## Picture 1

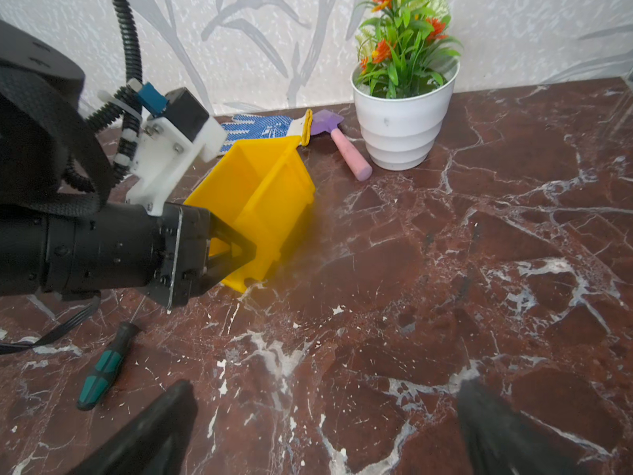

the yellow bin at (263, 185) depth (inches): 12
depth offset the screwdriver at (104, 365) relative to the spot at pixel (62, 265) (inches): 5
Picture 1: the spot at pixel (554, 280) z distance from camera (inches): 11
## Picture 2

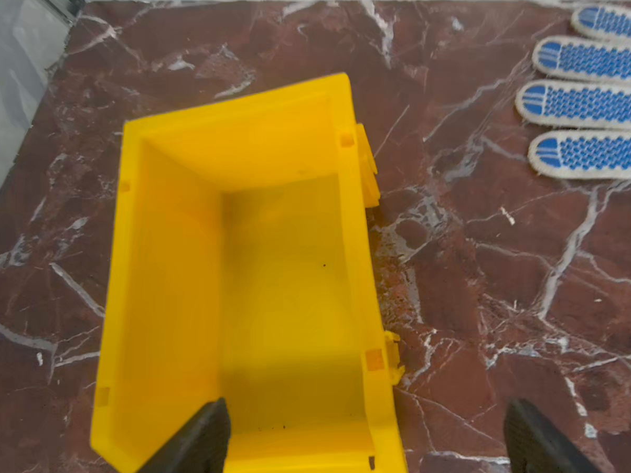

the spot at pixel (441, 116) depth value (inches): 9
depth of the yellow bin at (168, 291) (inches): 8
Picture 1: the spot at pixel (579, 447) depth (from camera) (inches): 8
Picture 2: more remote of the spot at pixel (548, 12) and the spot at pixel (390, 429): spot at pixel (548, 12)
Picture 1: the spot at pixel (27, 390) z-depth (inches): 13
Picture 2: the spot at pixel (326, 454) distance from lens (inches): 7
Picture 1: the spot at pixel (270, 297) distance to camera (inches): 13
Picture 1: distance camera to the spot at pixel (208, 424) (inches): 10
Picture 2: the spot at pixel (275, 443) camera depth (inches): 8
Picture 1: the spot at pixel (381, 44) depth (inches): 12
